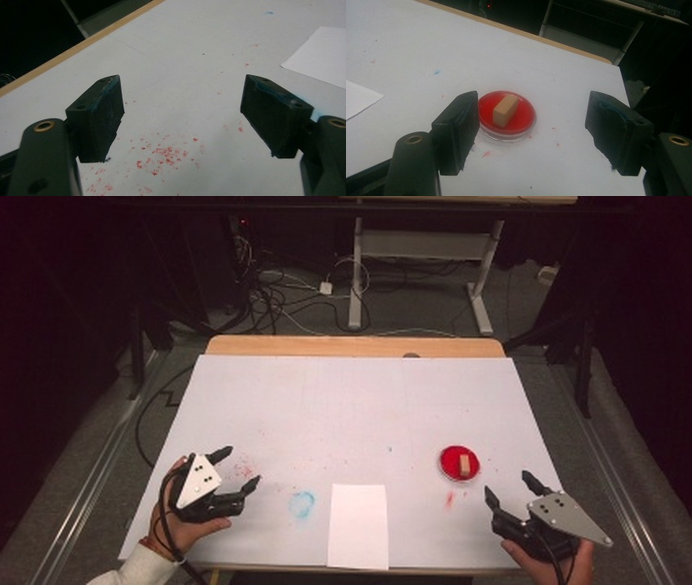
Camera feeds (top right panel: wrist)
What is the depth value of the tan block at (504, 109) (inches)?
around 7.7 in
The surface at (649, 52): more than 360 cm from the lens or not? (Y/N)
N
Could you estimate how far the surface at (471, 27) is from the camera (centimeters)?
around 45.3 cm
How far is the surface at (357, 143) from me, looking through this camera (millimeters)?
around 172 mm
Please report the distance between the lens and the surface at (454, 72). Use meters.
around 0.290 m
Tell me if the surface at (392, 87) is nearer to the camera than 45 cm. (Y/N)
Y
